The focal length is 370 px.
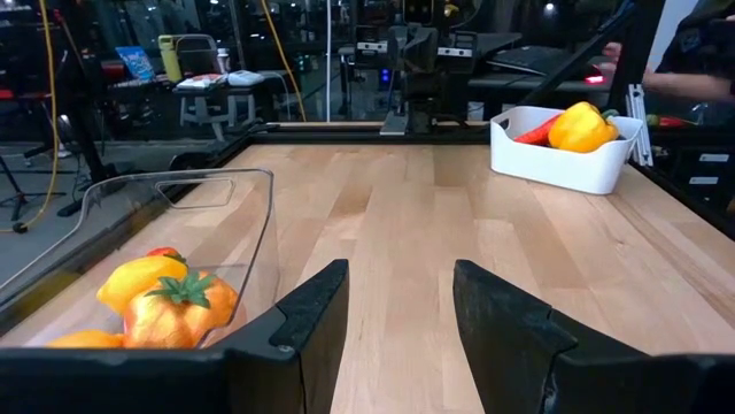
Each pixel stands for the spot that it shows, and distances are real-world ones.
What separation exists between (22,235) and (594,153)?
271.6 cm

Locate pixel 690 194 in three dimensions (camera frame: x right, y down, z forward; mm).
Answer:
(450, -22, 518)

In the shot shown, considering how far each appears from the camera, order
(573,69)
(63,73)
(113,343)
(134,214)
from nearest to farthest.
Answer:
1. (113,343)
2. (134,214)
3. (573,69)
4. (63,73)

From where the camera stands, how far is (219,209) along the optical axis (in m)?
0.536

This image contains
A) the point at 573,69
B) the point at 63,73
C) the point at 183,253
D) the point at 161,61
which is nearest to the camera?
the point at 183,253

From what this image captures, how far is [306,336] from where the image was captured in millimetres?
63

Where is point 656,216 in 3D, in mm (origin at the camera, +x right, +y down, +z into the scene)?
(366, 8, 472)

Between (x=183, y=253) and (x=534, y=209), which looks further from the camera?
(x=534, y=209)

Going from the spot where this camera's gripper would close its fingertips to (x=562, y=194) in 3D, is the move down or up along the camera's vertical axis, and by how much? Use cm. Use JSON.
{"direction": "up", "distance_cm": 4.2}

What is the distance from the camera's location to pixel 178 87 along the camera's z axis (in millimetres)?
1976

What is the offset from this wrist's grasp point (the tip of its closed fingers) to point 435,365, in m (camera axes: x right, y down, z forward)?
(0.040, 0.100, 0.177)

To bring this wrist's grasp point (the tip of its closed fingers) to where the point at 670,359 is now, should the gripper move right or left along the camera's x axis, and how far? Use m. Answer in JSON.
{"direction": "right", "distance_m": 0.020}

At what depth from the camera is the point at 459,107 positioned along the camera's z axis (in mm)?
1037

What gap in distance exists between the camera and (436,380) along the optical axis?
27.4 cm

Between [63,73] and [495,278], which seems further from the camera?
[63,73]

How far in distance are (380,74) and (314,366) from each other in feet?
2.079

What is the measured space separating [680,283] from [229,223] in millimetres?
513

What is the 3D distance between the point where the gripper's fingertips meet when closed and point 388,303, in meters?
0.251

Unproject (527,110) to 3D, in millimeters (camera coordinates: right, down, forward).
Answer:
(281, -178, 662)

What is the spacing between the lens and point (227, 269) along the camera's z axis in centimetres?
40.6

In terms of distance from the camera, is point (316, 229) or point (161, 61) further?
point (161, 61)

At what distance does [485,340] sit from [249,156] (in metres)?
0.722

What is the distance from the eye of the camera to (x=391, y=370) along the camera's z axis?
283 millimetres

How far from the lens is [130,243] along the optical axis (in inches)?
18.25

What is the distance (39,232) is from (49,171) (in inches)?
44.52

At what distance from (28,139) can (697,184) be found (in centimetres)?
430.0

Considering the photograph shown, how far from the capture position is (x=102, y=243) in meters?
0.441
